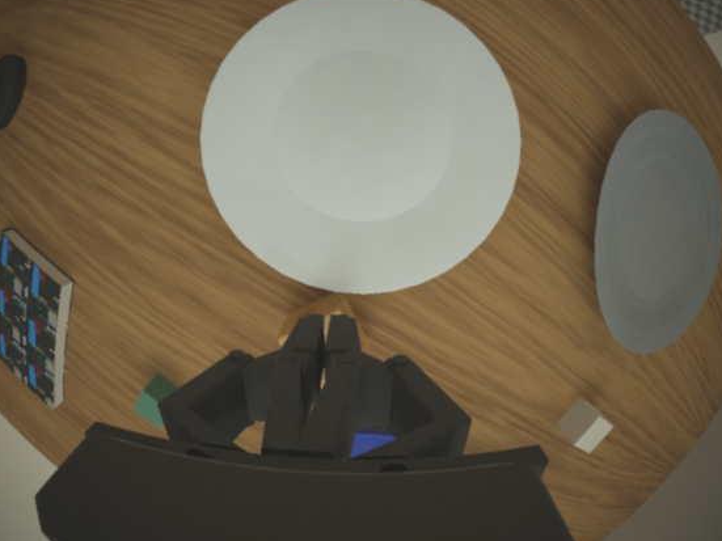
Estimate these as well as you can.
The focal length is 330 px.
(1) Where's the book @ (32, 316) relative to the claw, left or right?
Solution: Left.
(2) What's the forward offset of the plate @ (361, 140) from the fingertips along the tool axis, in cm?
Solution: About 11.4 cm.
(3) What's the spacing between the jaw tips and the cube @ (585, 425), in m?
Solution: About 0.297 m.
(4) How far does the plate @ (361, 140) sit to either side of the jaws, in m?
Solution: Right: 0.015 m.
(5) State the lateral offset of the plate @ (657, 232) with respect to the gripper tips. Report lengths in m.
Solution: Right: 0.313 m.
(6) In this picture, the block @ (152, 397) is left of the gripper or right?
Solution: Left.
